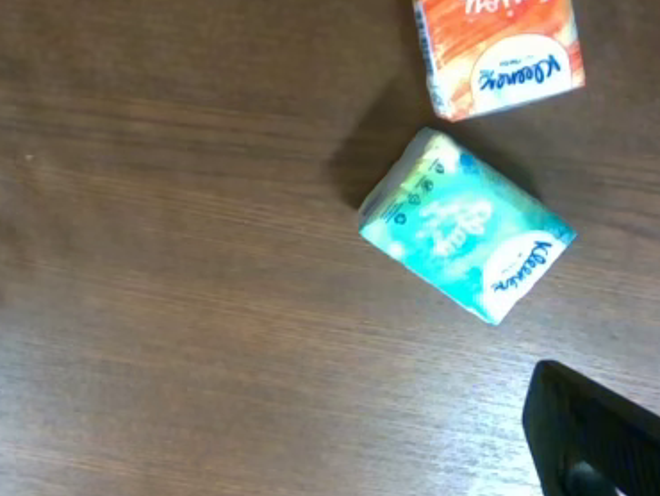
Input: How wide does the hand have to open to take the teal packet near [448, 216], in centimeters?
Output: 5.2
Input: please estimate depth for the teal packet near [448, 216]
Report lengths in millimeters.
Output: 235
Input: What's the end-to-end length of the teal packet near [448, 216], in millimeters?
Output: 76
